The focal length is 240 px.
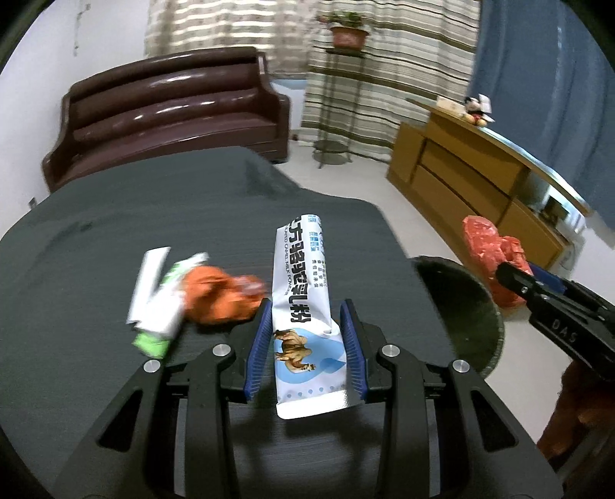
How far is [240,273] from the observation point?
0.202 metres

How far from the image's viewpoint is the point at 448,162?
106.6 centimetres

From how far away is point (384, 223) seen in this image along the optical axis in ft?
0.909

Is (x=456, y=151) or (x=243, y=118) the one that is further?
(x=243, y=118)

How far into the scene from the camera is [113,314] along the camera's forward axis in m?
0.149

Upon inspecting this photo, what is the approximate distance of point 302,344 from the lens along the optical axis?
0.331 feet

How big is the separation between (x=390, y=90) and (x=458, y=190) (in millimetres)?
1080

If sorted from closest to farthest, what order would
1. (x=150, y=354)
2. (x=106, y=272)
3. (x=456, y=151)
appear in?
(x=150, y=354), (x=106, y=272), (x=456, y=151)

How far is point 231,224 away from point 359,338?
0.665 ft

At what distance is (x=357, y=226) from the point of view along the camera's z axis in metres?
0.268

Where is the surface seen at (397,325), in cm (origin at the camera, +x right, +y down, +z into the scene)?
(7.3, 6.3, 17.7)

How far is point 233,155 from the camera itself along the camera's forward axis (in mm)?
434

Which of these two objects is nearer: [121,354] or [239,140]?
[121,354]

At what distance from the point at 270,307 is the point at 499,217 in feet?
3.731

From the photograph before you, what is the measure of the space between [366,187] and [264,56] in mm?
1457

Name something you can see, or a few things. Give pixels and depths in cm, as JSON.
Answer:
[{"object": "orange wrapper", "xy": [219, 296], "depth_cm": 15.0}, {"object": "table", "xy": [115, 215], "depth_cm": 24.0}, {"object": "white milk powder sachet", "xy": [304, 307], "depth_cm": 10.8}]

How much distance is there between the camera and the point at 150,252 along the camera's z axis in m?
0.203

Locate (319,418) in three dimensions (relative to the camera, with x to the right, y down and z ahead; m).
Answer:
(0.007, 0.108, 0.122)
